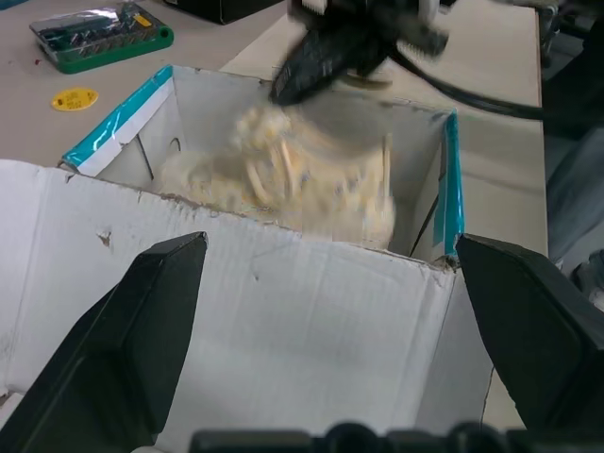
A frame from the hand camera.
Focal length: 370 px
[request] Estimate the real-world distance between point (63,210) and point (106,301). In centimeters, please.
[reply] 12.3 cm
[request] Give me the direct distance from point (557,281) to point (176,151). In centimeters, please.
[reply] 25.0 cm
[request] Where along the depth axis is point (176,151), counting from the camera? In centimeters, please.
[reply] 26.8 cm
[request] Work out how far point (557,281) is from the camera's viewpoint. In centimeters, please.
[reply] 7.0 cm
